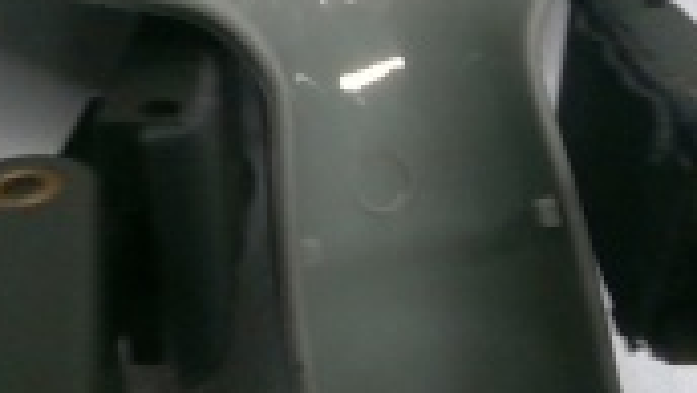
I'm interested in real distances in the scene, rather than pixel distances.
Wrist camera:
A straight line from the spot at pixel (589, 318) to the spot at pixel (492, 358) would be 1.0 centimeters long.
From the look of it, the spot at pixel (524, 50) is 9.5 centimeters from the camera.
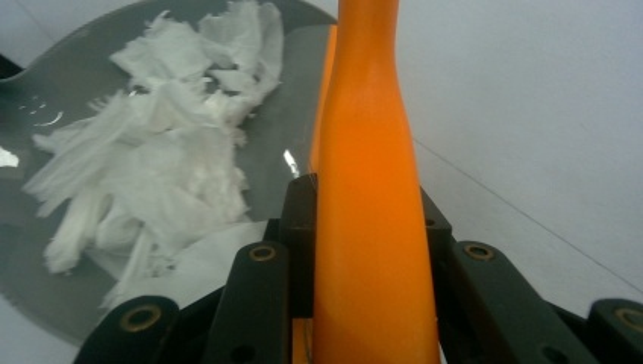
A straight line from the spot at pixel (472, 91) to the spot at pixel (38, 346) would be 22.1 centimeters long.
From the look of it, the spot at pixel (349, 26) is 9.2 centimeters from the camera.
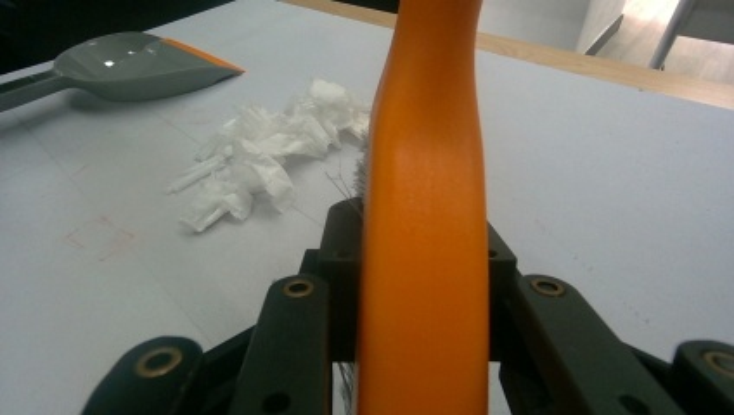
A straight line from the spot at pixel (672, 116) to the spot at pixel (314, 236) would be 30.7 centimeters long.
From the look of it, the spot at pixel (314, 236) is 24.0 centimeters from the camera.
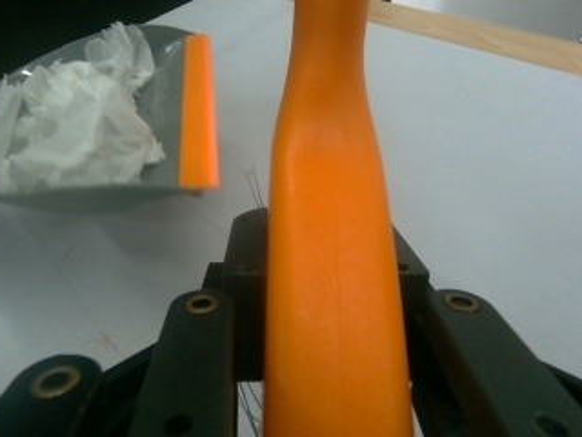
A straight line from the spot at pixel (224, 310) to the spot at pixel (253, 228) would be 3.5 centimeters long.
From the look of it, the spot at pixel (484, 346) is 6.2 centimeters from the camera.
